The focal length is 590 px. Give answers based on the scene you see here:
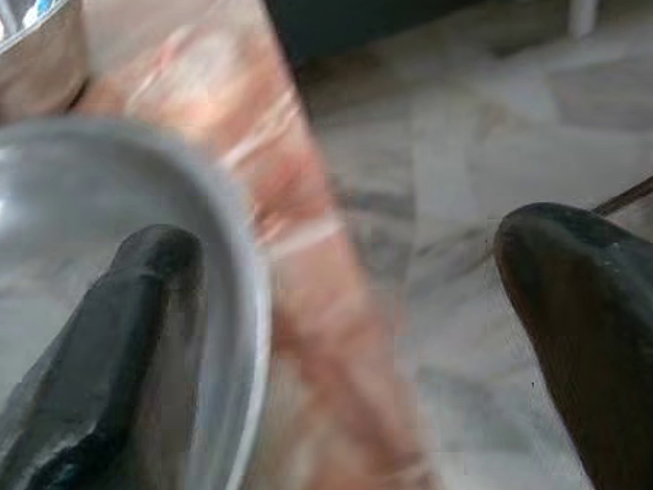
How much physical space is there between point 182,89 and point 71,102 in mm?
54

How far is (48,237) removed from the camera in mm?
175

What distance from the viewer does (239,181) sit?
0.186 metres

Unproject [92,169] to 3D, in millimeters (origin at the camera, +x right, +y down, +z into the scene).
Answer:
(-68, -22, 169)

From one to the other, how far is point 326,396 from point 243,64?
15.6 cm

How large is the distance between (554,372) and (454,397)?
88.4 cm

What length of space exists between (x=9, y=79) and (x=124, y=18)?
102mm

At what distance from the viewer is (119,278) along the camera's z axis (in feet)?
0.245

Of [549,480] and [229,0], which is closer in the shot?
[229,0]

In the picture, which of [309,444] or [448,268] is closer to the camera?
[309,444]

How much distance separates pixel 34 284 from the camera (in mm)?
171

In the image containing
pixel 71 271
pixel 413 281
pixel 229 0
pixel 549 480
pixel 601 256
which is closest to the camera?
pixel 601 256

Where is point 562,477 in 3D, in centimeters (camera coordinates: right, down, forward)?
(32.3, 32.0, 81.4)

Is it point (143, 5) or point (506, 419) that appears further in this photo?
point (506, 419)

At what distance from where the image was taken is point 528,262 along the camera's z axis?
0.095 meters

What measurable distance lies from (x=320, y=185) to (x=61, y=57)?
5.15 inches

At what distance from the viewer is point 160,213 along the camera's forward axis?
0.158 metres

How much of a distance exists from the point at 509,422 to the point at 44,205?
842 mm

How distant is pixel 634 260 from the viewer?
0.073 meters

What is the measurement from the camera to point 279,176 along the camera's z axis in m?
0.182

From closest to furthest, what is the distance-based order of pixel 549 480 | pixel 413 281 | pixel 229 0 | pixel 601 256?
pixel 601 256
pixel 229 0
pixel 549 480
pixel 413 281

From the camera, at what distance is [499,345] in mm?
976

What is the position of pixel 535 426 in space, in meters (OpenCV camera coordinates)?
(0.307, 0.268, 0.871)
